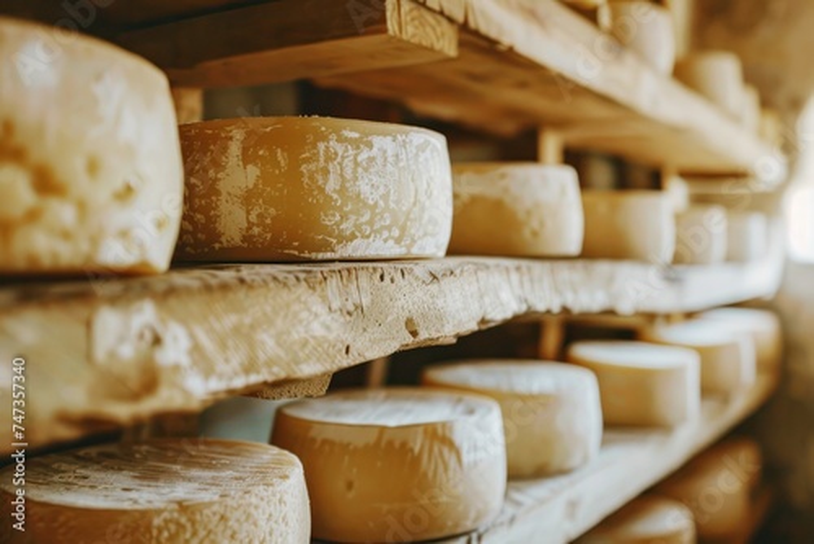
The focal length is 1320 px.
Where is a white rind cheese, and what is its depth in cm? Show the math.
Position in the image: (313, 189)
Opposite edges: (186, 186), (450, 193)
Apparent size = sqrt((450 - 186)^2 + (193 - 186)^2) = 264 px
True size ≈ 24.5 cm
Depth = focal length * true size / apparent size = 1320 * 24.5 / 264 = 122.5 cm
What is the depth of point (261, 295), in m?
1.05
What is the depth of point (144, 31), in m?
1.47
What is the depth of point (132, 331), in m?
0.95
